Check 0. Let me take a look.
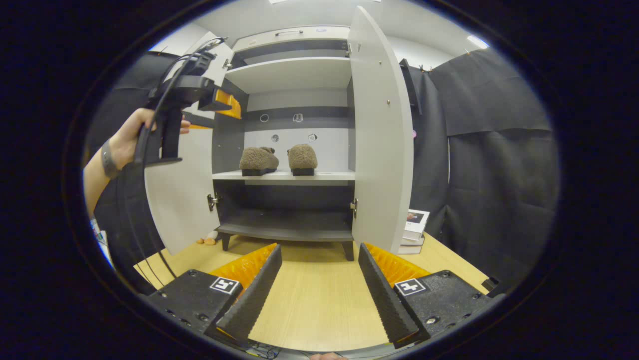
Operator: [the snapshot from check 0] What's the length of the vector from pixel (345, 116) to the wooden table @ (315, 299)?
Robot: 71.4 centimeters
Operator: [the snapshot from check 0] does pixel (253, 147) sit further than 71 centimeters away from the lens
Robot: no
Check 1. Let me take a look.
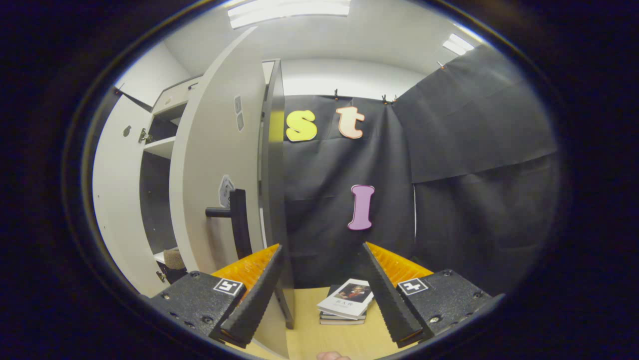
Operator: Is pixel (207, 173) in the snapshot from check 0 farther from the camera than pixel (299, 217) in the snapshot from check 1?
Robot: no
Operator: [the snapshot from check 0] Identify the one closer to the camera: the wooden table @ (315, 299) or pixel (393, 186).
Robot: pixel (393, 186)
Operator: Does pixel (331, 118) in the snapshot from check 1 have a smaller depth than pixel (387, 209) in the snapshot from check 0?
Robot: no
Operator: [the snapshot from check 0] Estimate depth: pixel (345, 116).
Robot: 61.3 centimeters
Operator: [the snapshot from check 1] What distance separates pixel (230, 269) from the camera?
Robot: 8.9 centimeters
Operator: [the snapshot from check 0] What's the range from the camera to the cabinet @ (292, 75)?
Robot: 44.8 centimeters
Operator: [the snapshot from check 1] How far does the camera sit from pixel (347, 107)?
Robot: 88.5 centimeters
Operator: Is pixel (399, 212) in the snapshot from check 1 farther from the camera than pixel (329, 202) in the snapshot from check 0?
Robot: yes
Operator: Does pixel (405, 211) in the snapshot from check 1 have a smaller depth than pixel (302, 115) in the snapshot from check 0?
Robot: no
